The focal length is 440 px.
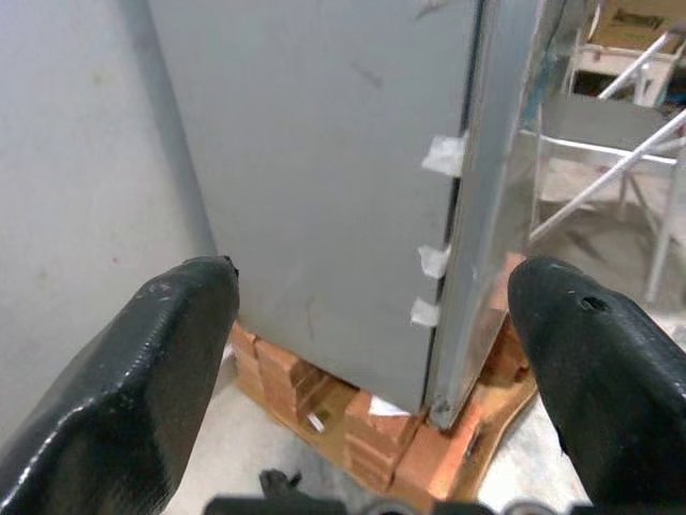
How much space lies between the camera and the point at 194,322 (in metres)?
0.08

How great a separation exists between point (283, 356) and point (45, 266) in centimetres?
40.1

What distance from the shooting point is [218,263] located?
9.6 centimetres

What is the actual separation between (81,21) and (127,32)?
0.199 feet

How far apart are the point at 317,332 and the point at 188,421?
622 millimetres

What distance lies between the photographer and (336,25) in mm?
382

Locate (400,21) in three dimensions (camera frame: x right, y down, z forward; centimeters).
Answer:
(4.5, -18.9, 34.9)

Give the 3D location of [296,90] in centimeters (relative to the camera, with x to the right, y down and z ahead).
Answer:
(-5.0, -17.2, 45.1)

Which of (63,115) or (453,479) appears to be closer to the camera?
(63,115)

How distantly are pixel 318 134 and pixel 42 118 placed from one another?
39.7 centimetres

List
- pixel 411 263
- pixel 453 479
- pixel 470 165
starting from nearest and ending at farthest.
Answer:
pixel 470 165 → pixel 411 263 → pixel 453 479

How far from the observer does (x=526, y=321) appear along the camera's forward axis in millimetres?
96

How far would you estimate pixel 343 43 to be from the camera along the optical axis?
388mm

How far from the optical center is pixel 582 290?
8.0 centimetres

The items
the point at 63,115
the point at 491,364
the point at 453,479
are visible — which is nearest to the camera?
the point at 63,115

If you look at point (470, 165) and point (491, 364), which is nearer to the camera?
point (470, 165)

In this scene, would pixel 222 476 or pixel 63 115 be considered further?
pixel 222 476

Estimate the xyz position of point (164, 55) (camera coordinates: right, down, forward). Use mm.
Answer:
(-218, -245, 526)

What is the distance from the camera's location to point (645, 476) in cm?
6.1

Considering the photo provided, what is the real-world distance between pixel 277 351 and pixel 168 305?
75.9 centimetres

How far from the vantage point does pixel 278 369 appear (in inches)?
31.87

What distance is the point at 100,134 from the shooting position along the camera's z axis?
0.65 m

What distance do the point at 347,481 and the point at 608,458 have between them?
0.91 m
